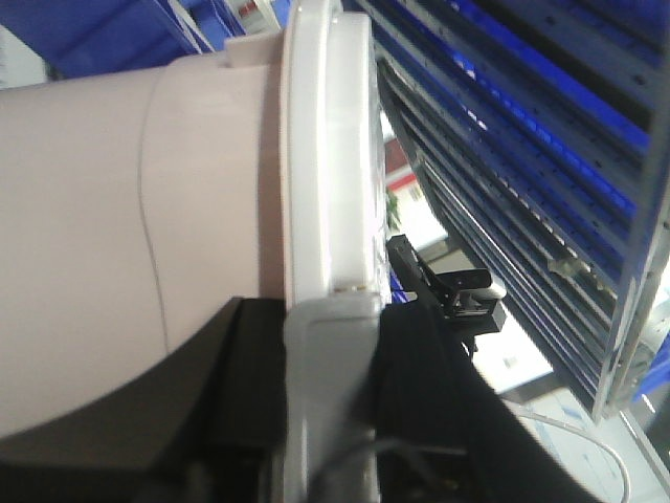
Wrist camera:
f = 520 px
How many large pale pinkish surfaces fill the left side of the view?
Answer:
Just one
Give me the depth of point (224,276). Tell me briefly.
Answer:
Somewhere near 0.119 m.
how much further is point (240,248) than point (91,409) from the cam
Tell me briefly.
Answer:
0.048 m.
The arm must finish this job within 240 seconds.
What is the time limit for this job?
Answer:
The time limit is 240 seconds.
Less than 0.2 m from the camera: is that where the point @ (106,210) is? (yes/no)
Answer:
Yes
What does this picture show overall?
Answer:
It is a tilted close-up with a large pale surface on the left, dark blurry shapes at the bottom, and a grey rack with blue sections on the right.
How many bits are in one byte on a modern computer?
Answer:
Eight bits
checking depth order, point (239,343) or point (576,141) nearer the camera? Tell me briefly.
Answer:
Point (239,343), by the look of it.
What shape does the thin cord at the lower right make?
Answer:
It makes a smooth curve.
